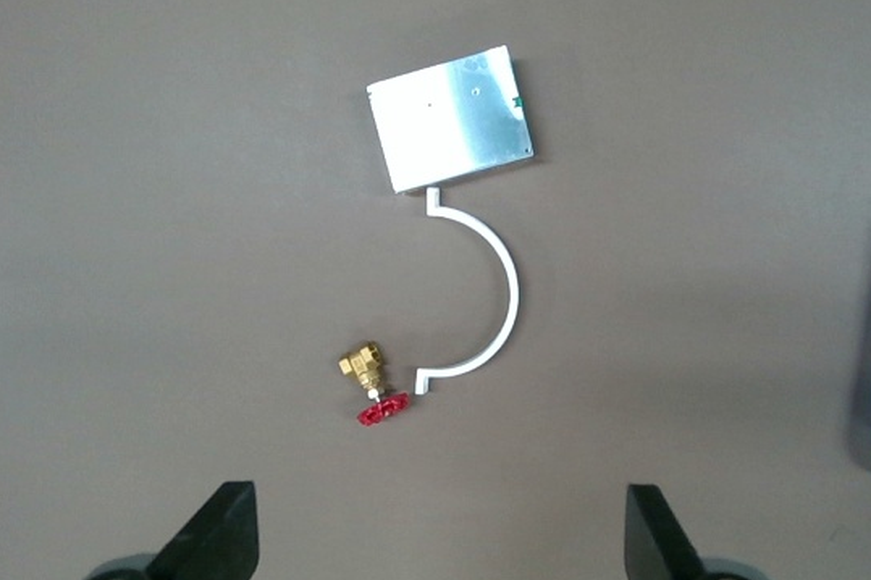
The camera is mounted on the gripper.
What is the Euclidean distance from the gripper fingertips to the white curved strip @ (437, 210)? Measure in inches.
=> It measures 17.3 in.
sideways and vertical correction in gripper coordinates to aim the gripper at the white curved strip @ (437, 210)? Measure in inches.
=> It's 1.2 in to the left and 3.6 in up.
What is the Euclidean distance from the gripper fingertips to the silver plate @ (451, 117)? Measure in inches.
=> It measures 17.5 in.
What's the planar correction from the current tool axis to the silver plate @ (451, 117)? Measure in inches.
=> In the gripper's frame, pointing the fingers straight at the silver plate @ (451, 117) calls for a shift of 0.6 in to the left and 6.8 in up.
